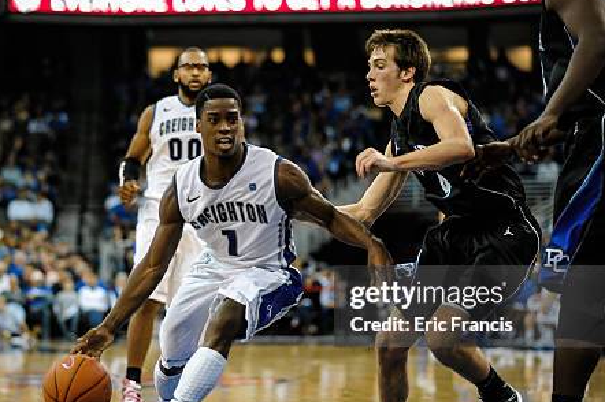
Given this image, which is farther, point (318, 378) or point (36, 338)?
point (36, 338)

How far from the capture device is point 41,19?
2566 centimetres

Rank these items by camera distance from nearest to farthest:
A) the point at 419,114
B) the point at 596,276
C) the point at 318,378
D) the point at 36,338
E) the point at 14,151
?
the point at 596,276 < the point at 419,114 < the point at 318,378 < the point at 36,338 < the point at 14,151

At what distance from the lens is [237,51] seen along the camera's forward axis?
29.9 meters

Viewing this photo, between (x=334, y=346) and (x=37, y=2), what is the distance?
11683 mm

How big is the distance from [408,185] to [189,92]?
1484cm

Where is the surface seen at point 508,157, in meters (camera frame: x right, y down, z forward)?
(0.78, -0.16, 4.79)

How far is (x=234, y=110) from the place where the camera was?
5.86m

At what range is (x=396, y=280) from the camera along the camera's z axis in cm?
562

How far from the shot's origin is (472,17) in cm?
2536

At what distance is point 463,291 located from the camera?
18.7 feet

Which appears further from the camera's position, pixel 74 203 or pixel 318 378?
pixel 74 203

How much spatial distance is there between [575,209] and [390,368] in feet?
4.02

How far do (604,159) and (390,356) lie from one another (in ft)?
4.51

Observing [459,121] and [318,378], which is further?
[318,378]

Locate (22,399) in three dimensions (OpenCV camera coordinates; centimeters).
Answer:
(-201, 143, 889)

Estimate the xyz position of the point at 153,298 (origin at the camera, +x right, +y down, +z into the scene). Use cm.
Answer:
(-96, 63, 808)

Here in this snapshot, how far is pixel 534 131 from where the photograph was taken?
460 centimetres

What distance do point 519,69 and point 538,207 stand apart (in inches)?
313

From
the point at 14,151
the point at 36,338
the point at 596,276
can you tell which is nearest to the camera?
the point at 596,276

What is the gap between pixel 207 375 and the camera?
17.7 ft

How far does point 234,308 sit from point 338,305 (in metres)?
14.9

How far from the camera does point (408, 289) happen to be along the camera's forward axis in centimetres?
568
